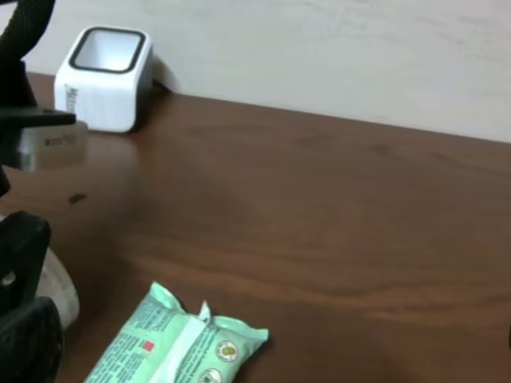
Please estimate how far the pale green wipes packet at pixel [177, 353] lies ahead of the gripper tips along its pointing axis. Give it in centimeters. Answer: 10.4 centimeters
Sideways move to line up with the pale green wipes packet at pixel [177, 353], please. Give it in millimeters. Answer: left: 55 millimeters
